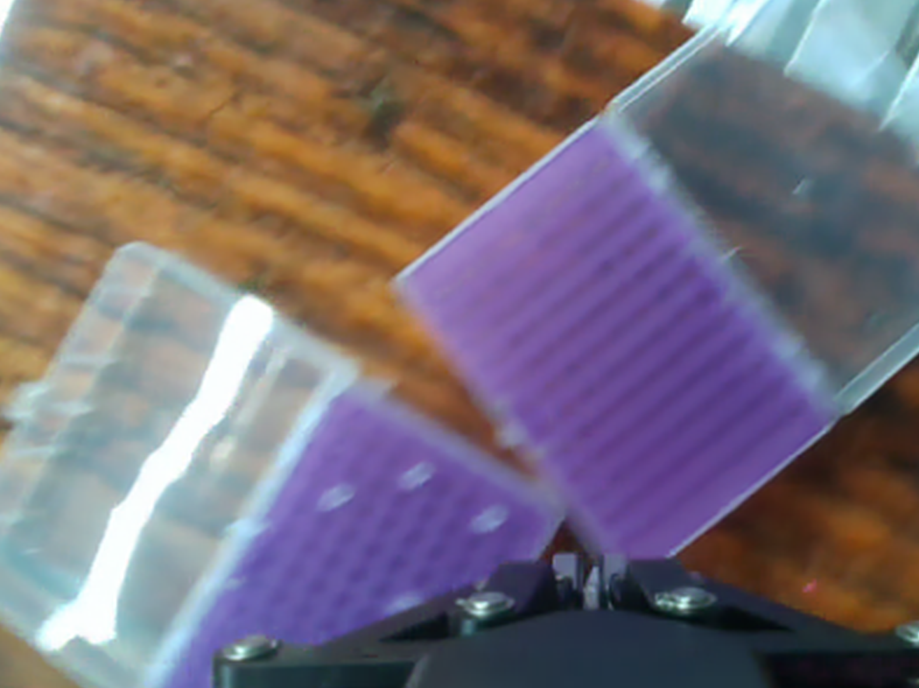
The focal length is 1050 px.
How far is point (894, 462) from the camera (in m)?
0.372
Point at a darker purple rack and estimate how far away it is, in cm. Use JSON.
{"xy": [614, 362], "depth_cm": 32.8}
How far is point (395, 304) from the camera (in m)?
0.371
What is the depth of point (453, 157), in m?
0.371
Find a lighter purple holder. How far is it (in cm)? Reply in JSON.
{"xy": [334, 551], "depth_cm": 32.8}
